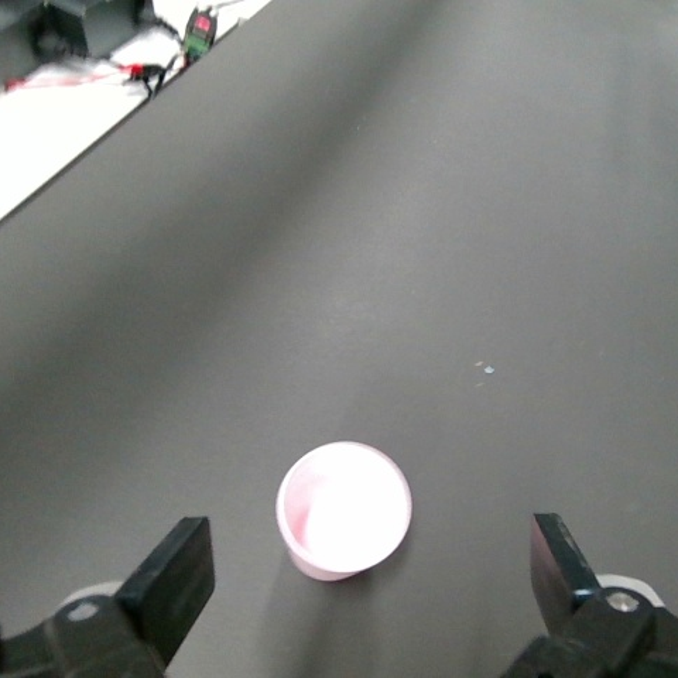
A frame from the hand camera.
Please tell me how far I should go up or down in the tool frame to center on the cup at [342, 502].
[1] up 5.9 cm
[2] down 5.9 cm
[2] down 5.9 cm
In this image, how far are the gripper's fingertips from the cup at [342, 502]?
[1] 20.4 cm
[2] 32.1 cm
[1] 20.4 cm
